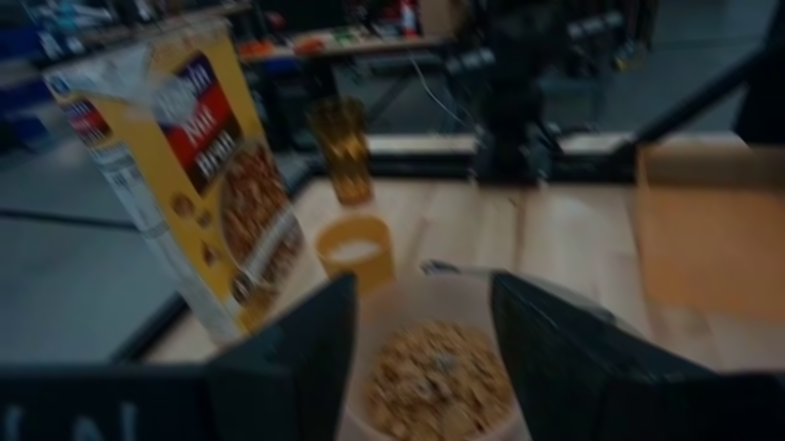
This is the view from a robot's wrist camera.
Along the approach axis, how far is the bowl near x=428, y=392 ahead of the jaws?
15.7 cm

